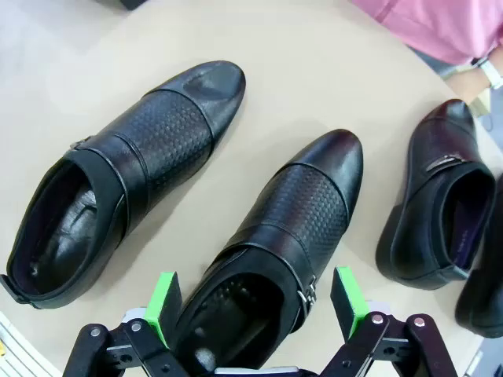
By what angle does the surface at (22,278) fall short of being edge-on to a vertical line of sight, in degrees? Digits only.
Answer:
31
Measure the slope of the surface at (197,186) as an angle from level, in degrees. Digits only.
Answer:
0
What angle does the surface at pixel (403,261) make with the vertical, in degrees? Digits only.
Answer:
11
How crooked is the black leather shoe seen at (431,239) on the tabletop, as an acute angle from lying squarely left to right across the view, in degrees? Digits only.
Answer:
59
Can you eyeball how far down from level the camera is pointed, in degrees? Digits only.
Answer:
77
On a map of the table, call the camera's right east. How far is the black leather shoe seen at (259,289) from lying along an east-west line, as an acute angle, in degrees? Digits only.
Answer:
51
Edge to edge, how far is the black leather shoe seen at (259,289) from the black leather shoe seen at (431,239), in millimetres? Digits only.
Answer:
47
